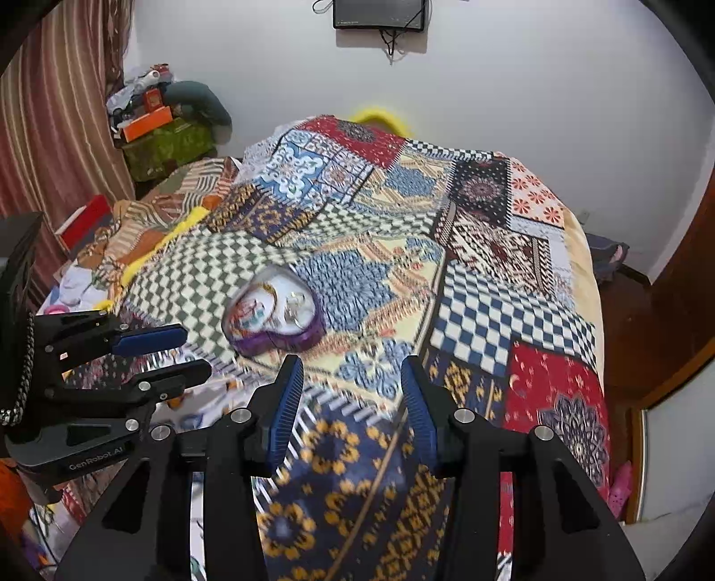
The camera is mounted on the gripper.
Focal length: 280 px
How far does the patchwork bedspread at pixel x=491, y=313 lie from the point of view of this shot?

Roughly 25.8cm

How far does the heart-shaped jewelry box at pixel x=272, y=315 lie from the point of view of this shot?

Roughly 26.2cm

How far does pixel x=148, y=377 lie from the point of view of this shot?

Roughly 12.2cm

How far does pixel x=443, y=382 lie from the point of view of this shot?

Roughly 21.3cm

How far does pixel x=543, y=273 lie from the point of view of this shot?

Roughly 39.1cm

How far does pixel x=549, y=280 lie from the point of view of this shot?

Roughly 37.9cm

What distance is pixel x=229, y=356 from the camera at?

Roughly 26.4cm

